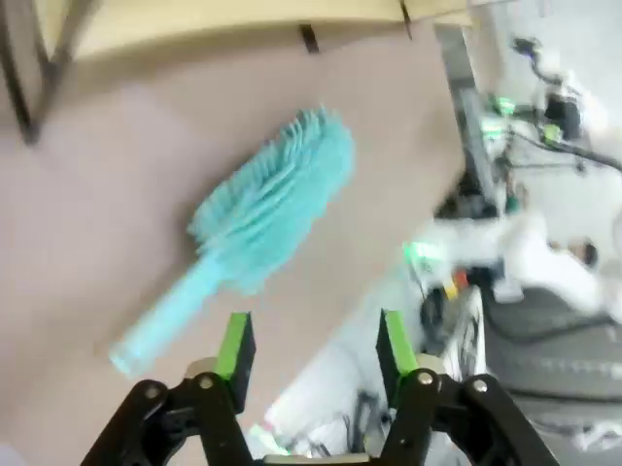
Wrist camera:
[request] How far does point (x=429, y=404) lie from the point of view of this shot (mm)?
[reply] 89 millimetres
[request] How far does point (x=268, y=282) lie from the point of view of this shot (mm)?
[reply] 444 millimetres
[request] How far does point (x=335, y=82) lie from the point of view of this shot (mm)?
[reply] 530 millimetres
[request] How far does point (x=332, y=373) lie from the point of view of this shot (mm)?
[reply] 777 millimetres
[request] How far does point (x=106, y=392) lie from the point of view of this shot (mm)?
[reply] 286 millimetres
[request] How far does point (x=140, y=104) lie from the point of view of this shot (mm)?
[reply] 303 millimetres
